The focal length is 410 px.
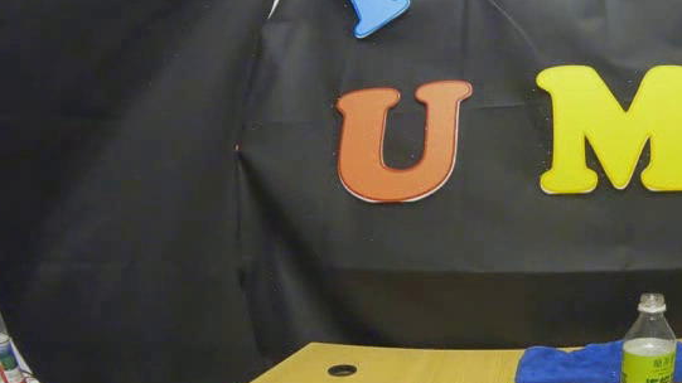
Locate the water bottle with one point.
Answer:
(647, 369)

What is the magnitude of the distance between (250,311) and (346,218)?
0.358m

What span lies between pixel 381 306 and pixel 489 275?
0.239 m

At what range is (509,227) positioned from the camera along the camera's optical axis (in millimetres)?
692

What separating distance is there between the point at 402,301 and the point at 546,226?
33.1 cm

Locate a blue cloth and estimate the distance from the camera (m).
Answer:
(586, 368), 0.457 m

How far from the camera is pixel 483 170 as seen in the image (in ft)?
2.443

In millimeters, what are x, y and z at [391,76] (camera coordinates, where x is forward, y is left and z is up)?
(907, -98, 302)

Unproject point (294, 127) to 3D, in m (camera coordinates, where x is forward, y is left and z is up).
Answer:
(0.968, 0.121, 0.170)

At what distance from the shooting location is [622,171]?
599 millimetres

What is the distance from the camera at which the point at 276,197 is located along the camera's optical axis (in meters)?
0.938

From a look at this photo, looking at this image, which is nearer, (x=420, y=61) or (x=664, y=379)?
(x=664, y=379)

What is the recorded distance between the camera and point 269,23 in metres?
1.101

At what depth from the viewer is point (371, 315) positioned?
807 millimetres

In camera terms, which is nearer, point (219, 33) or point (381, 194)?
point (381, 194)

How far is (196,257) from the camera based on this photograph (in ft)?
2.875

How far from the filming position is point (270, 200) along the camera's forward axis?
0.953 m

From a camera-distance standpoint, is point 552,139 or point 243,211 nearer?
point 552,139

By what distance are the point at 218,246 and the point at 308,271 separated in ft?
0.756
